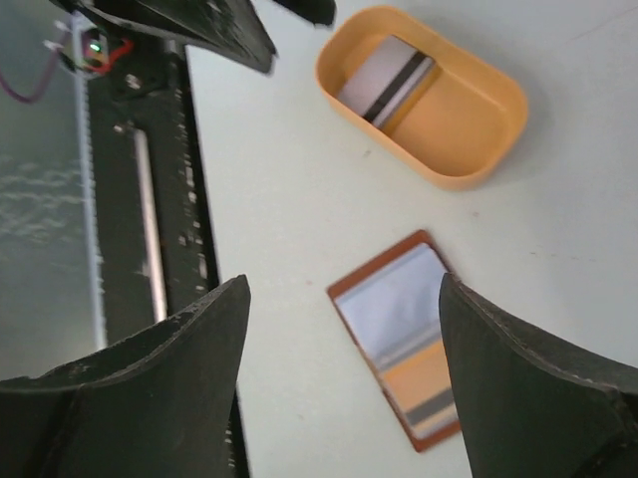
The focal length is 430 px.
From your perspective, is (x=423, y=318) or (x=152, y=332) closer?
(x=152, y=332)

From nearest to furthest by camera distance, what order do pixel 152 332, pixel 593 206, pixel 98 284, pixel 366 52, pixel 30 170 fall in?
pixel 152 332 → pixel 593 206 → pixel 366 52 → pixel 98 284 → pixel 30 170

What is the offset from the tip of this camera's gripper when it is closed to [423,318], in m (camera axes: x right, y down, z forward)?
(0.079, 0.049, 0.204)

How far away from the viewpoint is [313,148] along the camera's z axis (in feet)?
1.390

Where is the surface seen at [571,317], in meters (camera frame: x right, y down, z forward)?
(0.203, 0.063, 0.330)

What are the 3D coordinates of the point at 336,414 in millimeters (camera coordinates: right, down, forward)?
(16, 152, 370)

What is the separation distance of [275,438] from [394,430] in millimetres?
106

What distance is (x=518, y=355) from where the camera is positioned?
3.20 inches

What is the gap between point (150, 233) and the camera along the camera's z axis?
17.94 inches

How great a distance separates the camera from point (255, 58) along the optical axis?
18.0 centimetres

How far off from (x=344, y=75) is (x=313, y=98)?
0.125ft

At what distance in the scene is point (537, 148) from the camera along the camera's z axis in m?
0.361

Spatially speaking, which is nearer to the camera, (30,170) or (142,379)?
(142,379)

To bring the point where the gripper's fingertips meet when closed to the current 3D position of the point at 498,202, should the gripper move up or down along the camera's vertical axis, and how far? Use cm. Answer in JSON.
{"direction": "up", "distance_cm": 4.9}

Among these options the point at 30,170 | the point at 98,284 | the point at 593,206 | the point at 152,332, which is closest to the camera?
the point at 152,332

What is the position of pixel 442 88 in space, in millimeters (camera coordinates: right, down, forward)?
(115, -140, 392)

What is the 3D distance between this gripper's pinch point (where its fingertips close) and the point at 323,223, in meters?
0.259

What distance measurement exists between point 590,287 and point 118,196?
0.465m

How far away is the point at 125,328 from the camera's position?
17.34 inches

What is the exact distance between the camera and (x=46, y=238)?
49.1 centimetres

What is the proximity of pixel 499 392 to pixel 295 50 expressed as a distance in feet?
1.421

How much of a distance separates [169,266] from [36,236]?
0.174 metres

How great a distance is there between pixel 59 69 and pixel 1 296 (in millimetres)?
274

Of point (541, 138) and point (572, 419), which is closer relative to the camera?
point (572, 419)

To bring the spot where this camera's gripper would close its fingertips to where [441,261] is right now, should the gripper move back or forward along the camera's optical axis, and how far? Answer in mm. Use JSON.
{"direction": "forward", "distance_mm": 210}

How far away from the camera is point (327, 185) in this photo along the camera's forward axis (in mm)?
412

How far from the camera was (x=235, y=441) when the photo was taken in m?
0.392
